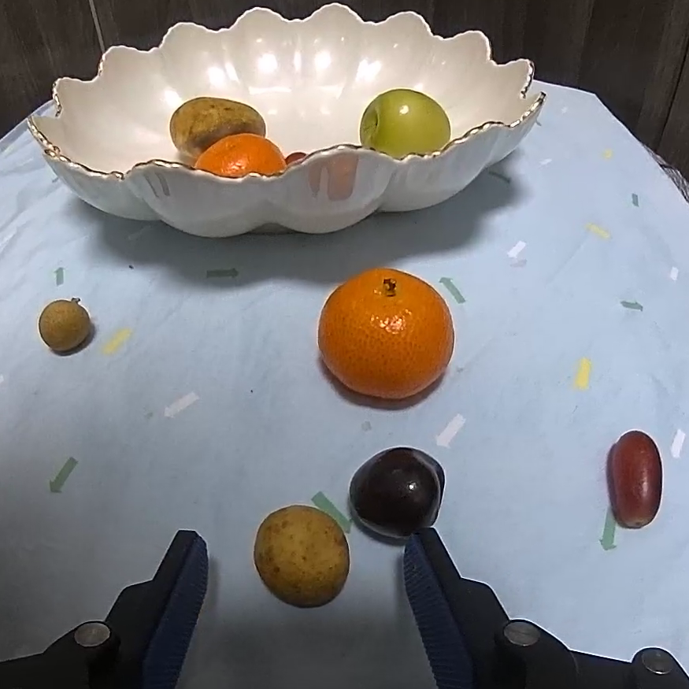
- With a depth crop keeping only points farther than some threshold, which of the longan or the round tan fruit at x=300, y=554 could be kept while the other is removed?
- the longan
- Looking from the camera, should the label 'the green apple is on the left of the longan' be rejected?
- yes
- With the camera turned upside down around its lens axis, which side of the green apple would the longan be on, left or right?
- right
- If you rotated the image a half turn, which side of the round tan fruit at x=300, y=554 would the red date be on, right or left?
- left
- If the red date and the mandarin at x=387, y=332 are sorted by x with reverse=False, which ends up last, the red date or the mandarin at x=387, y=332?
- the red date
